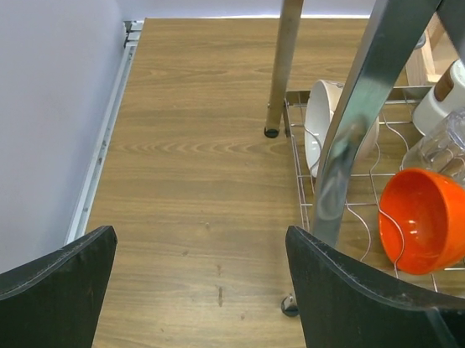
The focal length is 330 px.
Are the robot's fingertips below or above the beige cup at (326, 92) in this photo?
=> In the photo, the robot's fingertips are below the beige cup at (326, 92).
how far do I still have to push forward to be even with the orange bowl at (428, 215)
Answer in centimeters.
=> The orange bowl at (428, 215): 12.8 centimeters.
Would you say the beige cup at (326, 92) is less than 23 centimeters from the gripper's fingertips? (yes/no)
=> no
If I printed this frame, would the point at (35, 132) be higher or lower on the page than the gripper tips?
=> In the frame, the point at (35, 132) appears higher than the gripper tips.
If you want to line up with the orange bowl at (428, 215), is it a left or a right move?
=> Right for the orange bowl at (428, 215).
